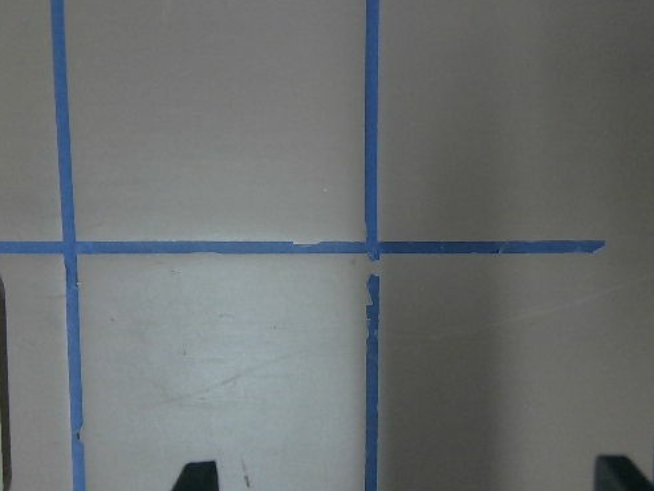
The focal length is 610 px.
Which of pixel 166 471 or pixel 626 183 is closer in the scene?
pixel 626 183

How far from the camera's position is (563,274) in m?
0.49

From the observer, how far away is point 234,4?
473 mm

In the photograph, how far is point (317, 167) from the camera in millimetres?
484

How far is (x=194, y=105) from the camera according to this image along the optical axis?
18.98 inches

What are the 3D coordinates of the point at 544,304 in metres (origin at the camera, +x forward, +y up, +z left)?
(0.490, -0.048, -0.176)

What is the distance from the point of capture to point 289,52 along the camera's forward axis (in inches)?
18.72

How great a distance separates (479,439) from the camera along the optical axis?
503mm

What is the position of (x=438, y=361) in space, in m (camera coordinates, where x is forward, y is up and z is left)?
(0.497, -0.095, -0.091)

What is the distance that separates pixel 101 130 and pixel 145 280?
4.79 inches

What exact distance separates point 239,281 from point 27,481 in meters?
0.24

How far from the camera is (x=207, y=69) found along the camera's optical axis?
479 mm

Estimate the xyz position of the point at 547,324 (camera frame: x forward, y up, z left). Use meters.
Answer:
(0.491, -0.064, -0.179)

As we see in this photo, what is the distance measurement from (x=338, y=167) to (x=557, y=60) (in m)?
0.19

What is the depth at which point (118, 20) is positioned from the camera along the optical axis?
1.566 ft

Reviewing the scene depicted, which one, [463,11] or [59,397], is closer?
[463,11]

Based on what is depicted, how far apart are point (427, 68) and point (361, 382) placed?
0.842 ft

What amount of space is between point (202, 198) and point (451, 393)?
0.840 feet

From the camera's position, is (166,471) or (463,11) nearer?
(463,11)

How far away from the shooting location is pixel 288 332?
0.50 m

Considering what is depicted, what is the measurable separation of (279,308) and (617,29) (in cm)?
34.4
